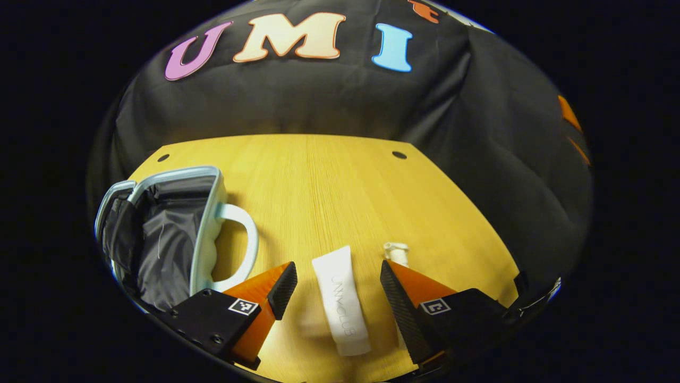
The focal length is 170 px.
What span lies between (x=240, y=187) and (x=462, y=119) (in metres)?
0.94

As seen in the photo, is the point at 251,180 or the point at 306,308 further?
the point at 251,180

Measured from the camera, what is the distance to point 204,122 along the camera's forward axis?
429 millimetres

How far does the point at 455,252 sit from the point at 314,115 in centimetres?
60.9

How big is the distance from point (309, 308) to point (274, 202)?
0.21 metres

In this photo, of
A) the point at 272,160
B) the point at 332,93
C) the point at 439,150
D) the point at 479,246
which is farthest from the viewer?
the point at 439,150

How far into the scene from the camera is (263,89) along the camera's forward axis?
0.42 m

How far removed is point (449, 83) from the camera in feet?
1.61

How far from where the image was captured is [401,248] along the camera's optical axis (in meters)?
0.22

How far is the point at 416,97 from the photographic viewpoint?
0.54m

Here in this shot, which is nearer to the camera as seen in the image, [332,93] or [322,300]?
[322,300]

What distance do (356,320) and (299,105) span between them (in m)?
0.63

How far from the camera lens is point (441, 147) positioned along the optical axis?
0.76 m

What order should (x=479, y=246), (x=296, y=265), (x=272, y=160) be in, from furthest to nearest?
1. (x=272, y=160)
2. (x=479, y=246)
3. (x=296, y=265)

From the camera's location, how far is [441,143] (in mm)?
742

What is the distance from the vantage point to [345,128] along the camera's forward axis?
59.8 cm

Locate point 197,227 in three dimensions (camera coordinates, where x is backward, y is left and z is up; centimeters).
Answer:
(-20.5, 23.6, -6.3)

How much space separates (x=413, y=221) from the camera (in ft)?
1.04

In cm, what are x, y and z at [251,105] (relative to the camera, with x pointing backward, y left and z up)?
(-44.7, 29.8, 34.3)

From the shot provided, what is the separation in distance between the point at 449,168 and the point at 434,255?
2.247 feet

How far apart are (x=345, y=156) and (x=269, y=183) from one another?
24.2 centimetres

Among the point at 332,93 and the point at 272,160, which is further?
the point at 332,93

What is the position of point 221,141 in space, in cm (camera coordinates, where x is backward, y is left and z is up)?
(-47.9, 42.4, 21.7)
